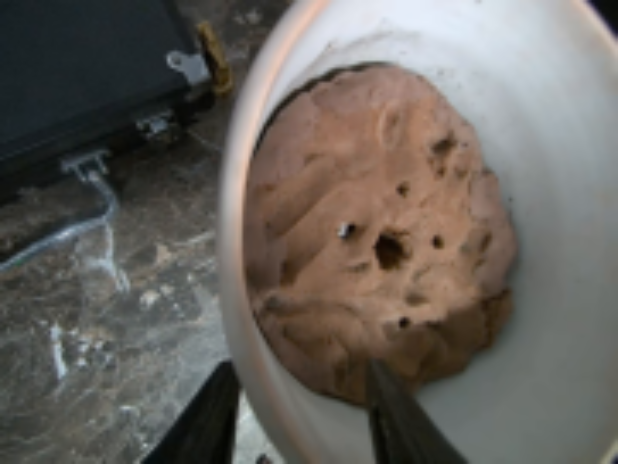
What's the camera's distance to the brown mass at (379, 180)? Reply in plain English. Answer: In this image, the depth of the brown mass at (379, 180) is roughly 0.13 m.
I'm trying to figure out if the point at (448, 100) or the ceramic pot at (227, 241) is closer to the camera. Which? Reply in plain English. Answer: When the point at (448, 100) and the ceramic pot at (227, 241) are compared by distance to the camera, the closer is the ceramic pot at (227, 241).
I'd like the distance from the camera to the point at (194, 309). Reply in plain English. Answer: The point at (194, 309) lies at roughly 0.22 m from the camera.
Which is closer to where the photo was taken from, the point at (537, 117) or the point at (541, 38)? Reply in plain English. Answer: For the point at (537, 117) versus the point at (541, 38), closer to the camera is the point at (541, 38).
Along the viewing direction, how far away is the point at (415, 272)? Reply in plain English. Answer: Measured from the camera, the point at (415, 272) is 0.13 m away.
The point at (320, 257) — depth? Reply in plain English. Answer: The depth at the point at (320, 257) is 0.12 m.
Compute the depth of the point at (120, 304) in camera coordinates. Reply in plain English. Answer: In camera coordinates, the point at (120, 304) has a depth of 0.21 m.
